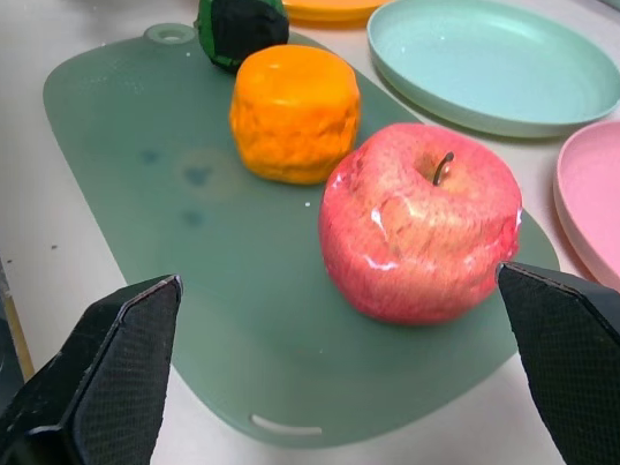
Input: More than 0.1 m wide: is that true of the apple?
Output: Nope
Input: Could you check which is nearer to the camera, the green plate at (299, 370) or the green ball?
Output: The green plate
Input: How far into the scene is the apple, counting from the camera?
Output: ~0.158 m
